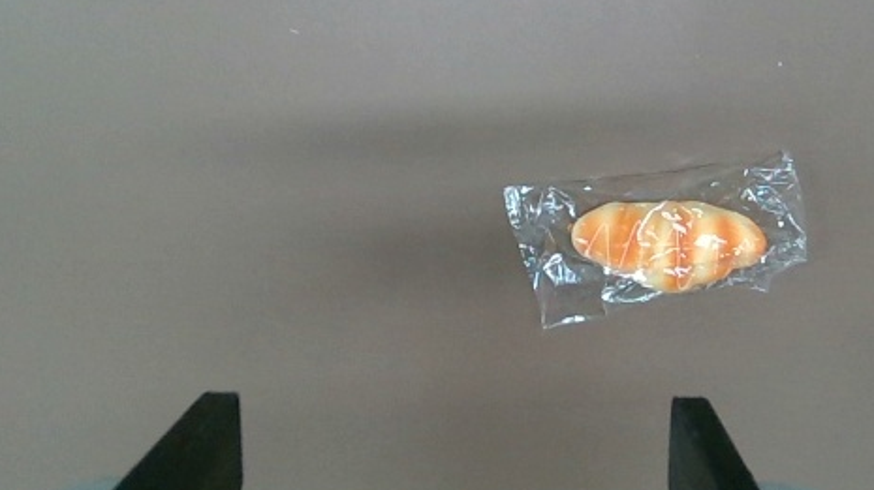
Q1. Is the wrapped bread roll located at [666, 245] less than 9.8 in from where the fingers end? Reply YES or NO.
A1. NO

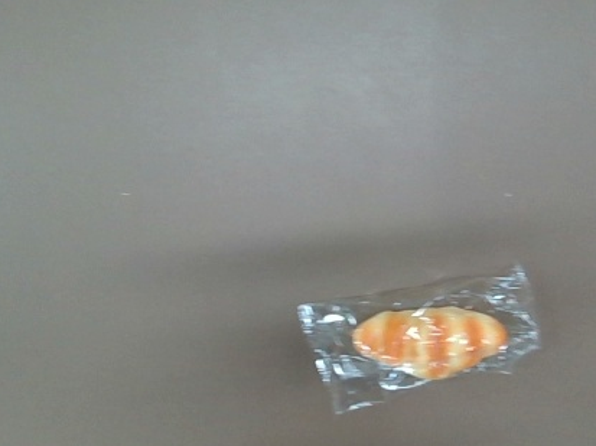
Q2. Is the wrapped bread located at [424, 339] less than 20 in from where the fingers end? Reply YES or NO.
A2. YES

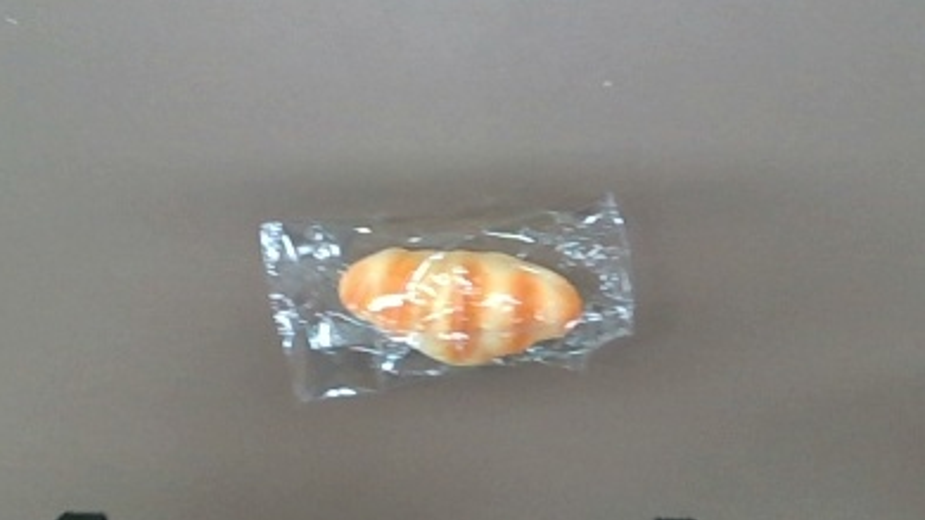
Q3. Is the roll located at [451, 297] less than 20 in from where the fingers end? Reply YES or NO.
A3. YES

